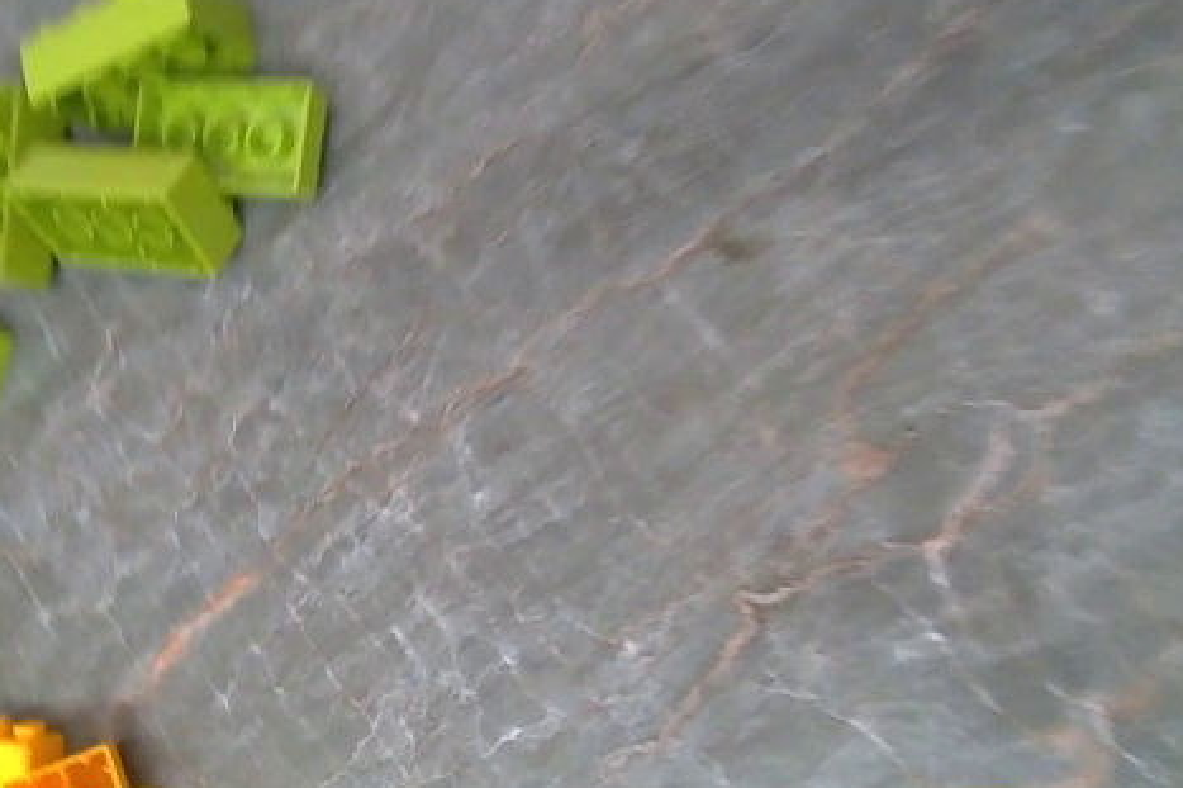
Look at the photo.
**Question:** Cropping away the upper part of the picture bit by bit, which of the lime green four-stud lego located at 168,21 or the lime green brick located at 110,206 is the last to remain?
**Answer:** the lime green brick

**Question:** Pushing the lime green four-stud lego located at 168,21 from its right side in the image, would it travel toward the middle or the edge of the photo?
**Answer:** the edge

